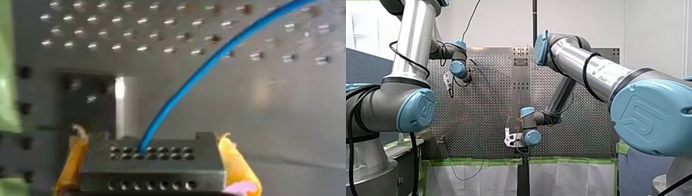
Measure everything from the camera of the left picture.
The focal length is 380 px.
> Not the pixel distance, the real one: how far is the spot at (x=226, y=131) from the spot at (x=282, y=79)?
~5.2 cm
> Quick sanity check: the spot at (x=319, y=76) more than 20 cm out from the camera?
yes
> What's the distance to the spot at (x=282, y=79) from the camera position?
~26.1 cm
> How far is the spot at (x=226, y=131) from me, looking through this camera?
~27.5 cm
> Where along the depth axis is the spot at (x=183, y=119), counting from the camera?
~28.1 cm
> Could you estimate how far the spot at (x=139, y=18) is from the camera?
~27.7 cm
